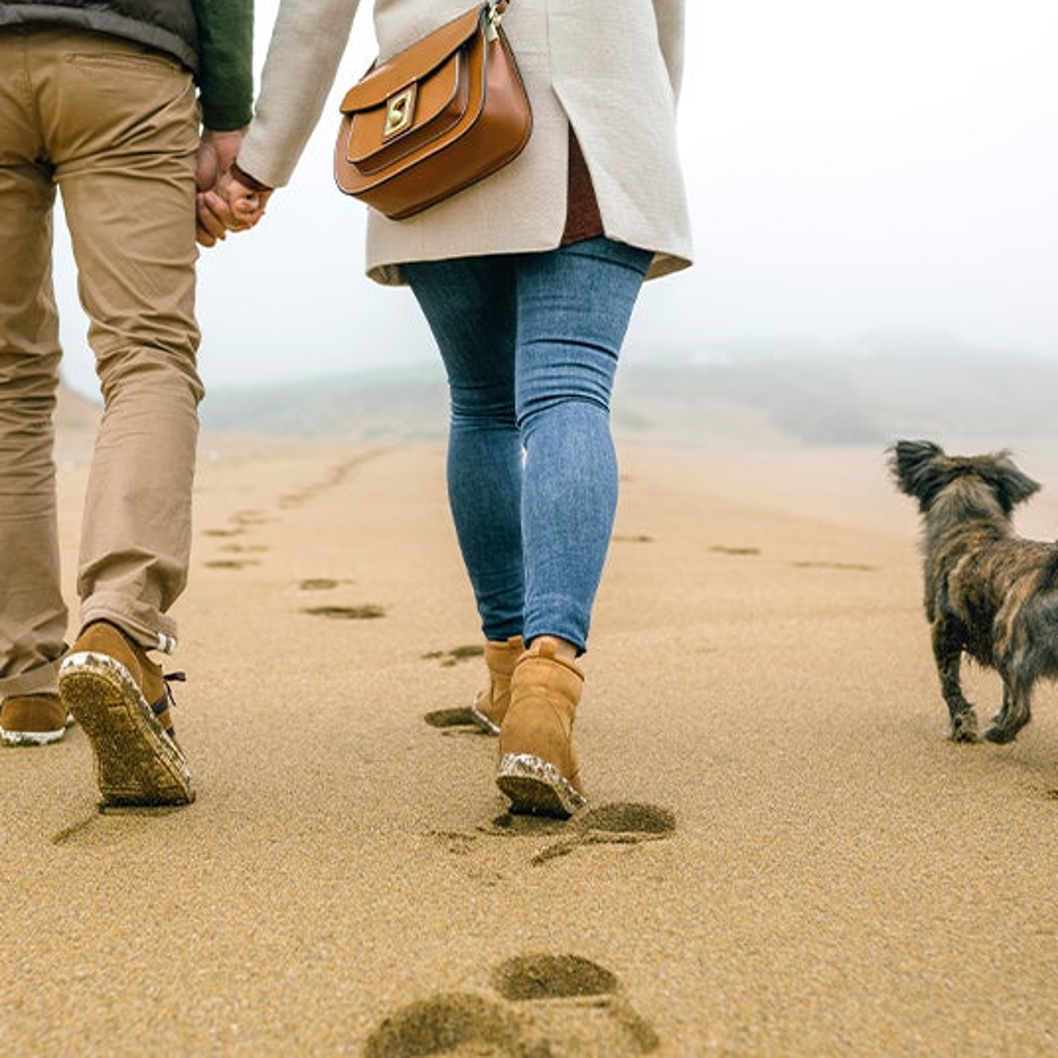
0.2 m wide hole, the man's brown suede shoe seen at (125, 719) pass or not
yes

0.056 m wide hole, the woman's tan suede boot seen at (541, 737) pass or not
no

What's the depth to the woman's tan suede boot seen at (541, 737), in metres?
2.00 m

